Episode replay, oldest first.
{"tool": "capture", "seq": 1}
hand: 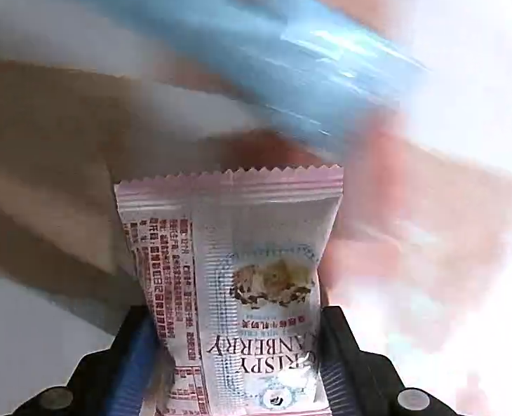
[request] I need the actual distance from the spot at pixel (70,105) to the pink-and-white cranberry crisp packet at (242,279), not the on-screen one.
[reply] About 0.067 metres.
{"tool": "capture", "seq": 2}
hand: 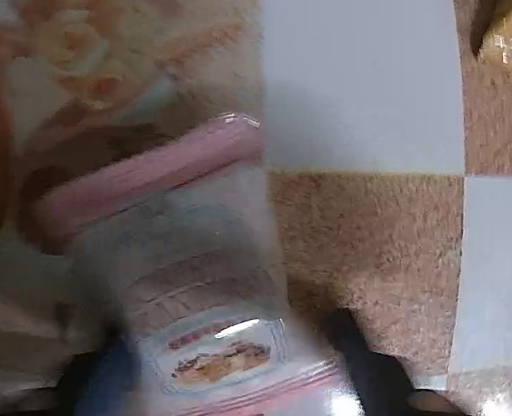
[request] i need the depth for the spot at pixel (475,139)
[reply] About 0.131 metres.
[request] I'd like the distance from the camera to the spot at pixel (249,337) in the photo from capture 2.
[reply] About 0.108 metres.
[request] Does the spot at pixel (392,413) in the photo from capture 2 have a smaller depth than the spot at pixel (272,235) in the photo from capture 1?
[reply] Yes.
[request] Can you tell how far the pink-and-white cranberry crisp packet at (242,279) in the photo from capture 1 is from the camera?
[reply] About 0.099 metres.
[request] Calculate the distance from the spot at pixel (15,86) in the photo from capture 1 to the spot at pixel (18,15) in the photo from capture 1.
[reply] About 0.022 metres.
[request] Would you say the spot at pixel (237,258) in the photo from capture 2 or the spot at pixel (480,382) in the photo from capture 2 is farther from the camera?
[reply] The spot at pixel (480,382) in the photo from capture 2.
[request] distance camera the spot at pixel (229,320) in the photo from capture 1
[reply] About 0.102 metres.
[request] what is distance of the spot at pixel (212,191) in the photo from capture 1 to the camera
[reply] About 0.092 metres.
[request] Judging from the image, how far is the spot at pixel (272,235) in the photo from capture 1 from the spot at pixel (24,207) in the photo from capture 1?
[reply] About 0.074 metres.
